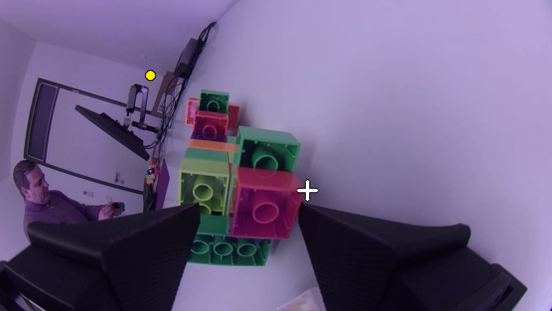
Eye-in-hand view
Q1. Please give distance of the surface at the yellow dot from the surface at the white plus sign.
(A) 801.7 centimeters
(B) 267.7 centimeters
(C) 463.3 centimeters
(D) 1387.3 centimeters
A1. B

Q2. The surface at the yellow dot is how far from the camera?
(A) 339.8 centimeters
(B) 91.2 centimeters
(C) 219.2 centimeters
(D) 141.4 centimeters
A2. C

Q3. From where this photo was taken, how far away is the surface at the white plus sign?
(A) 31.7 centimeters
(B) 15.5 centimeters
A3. B

